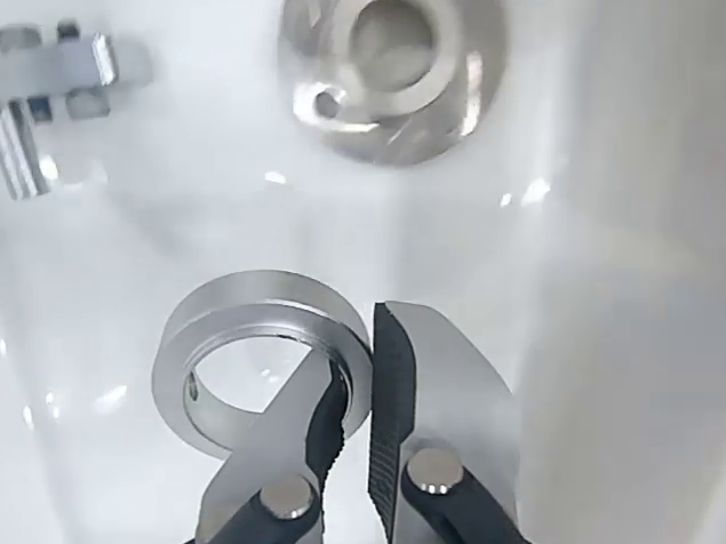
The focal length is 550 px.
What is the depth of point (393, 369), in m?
0.108
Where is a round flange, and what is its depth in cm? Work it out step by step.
Pixel: (390, 53)
Edge pixels: (279, 38), (507, 38)
Apparent span = 507 - 279 = 228 px
Physical span ≈ 6.2 cm
Depth = focal length · physical span / apparent span = 550 · 6.2 / 228 = 15.0 cm
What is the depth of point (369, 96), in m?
0.152
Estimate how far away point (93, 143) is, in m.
0.161
